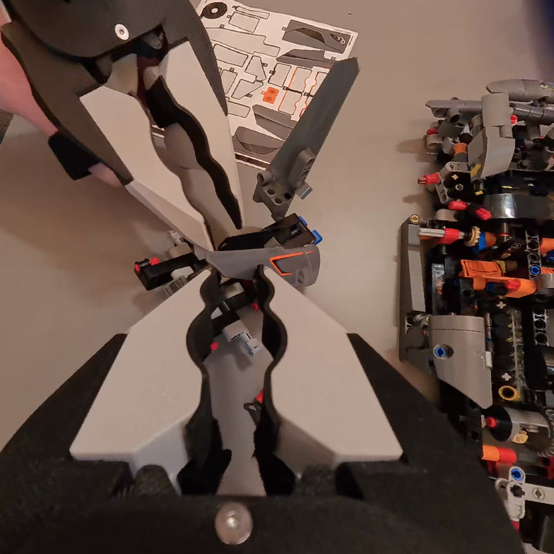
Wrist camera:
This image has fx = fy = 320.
Next: the spot at pixel column 545, row 514 or the spot at pixel column 396, row 391, which is closer to the camera? Answer: spot at pixel column 396, row 391
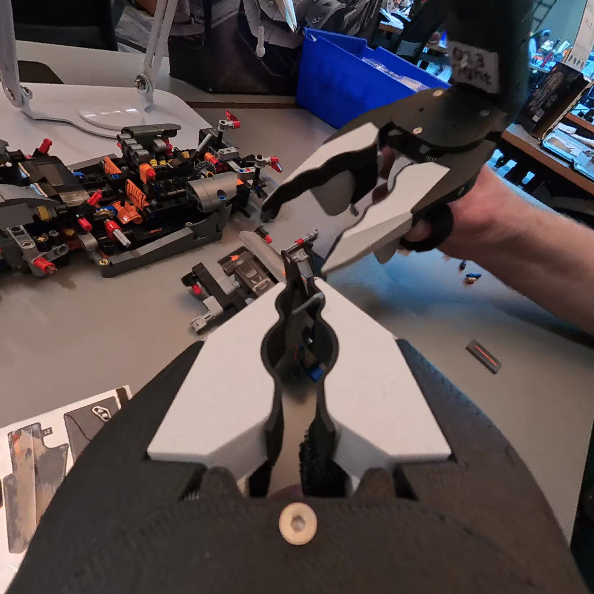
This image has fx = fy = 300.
Next: the spot at pixel column 411, row 309 or the spot at pixel column 350, row 428, which is closer to the camera? Answer: spot at pixel column 350, row 428
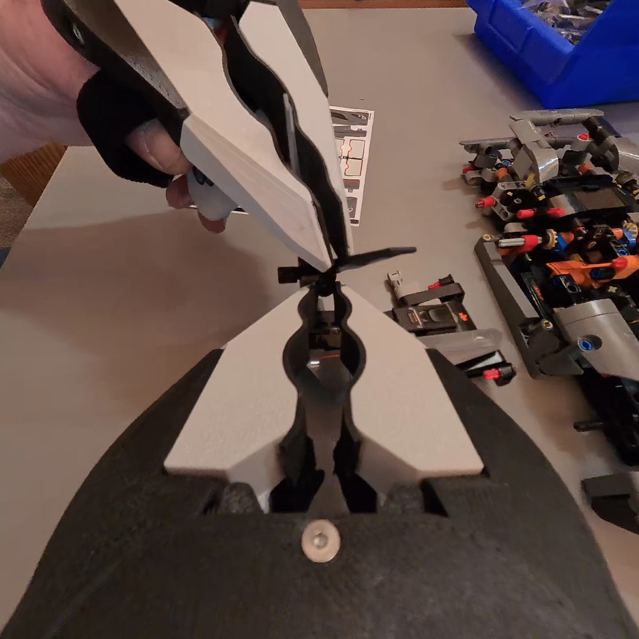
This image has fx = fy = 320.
Next: the spot at pixel column 391, row 0 or the spot at pixel column 376, row 171, which is closer to the camera? Answer: spot at pixel column 376, row 171
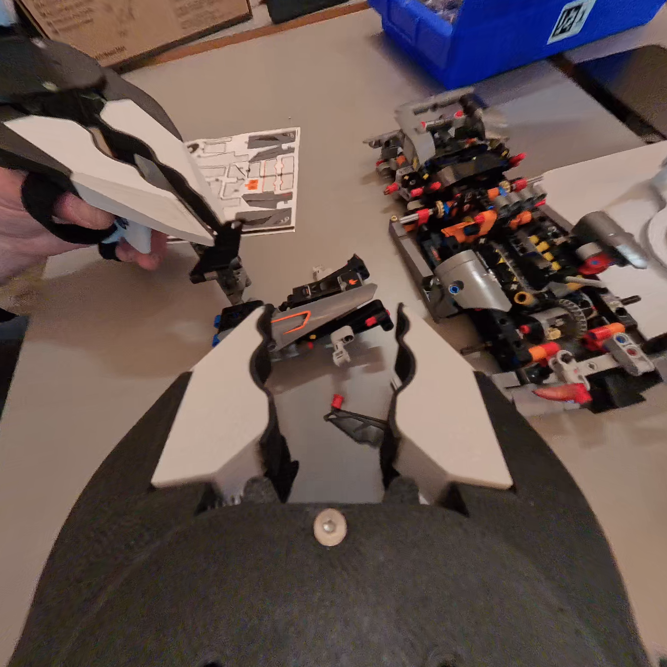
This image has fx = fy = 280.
Next: the spot at pixel column 652, row 33 or the spot at pixel column 492, row 431, which is closer to the camera? Answer: spot at pixel column 492, row 431
